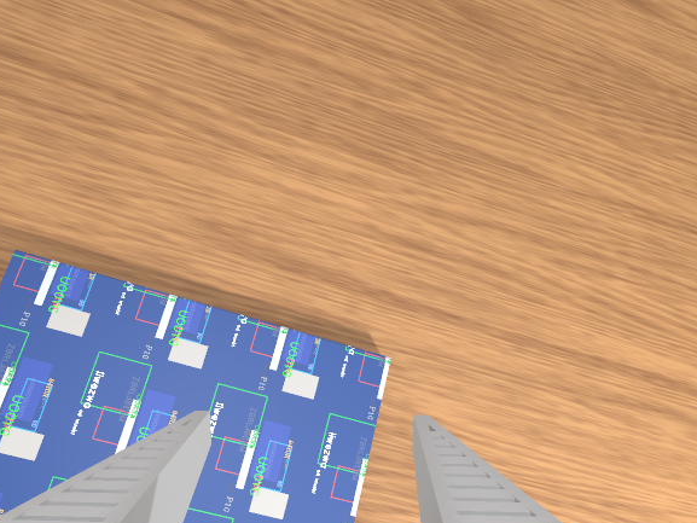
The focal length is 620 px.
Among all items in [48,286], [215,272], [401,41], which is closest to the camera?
[48,286]

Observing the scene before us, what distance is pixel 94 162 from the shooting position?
0.399 m

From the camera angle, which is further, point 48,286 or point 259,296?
point 259,296

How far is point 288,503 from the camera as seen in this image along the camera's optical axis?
1.183ft

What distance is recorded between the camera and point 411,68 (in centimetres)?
47.2

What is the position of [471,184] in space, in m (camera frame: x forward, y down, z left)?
(0.460, -0.057, -0.092)

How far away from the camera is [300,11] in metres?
0.462

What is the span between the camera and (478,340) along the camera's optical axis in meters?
0.431

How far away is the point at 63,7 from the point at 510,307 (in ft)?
1.217

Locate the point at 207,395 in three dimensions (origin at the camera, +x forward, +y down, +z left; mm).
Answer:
(365, 79, 83)

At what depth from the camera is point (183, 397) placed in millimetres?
361

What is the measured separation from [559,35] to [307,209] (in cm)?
26.9

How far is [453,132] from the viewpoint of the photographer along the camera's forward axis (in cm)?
46.7

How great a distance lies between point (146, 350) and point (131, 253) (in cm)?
6.7

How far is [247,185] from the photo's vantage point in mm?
419

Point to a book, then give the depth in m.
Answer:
(146, 368), 0.360 m

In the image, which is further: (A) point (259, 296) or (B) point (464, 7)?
(B) point (464, 7)

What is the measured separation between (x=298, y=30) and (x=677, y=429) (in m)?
0.402
